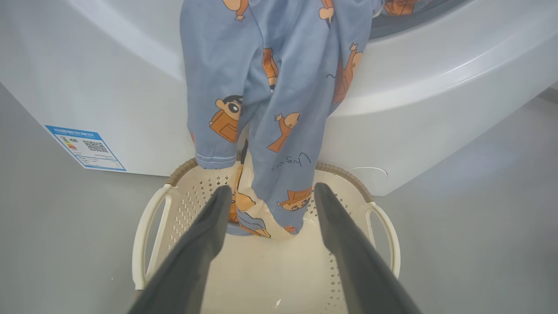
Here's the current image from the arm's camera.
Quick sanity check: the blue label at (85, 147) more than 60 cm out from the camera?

no

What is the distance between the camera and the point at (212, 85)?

approx. 17.0 cm

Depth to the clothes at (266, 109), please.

approx. 18.2 cm

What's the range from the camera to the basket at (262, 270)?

approx. 35.1 cm

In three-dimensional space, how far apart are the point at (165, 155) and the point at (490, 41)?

approx. 40.7 cm

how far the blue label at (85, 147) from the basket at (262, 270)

approx. 31.9 cm

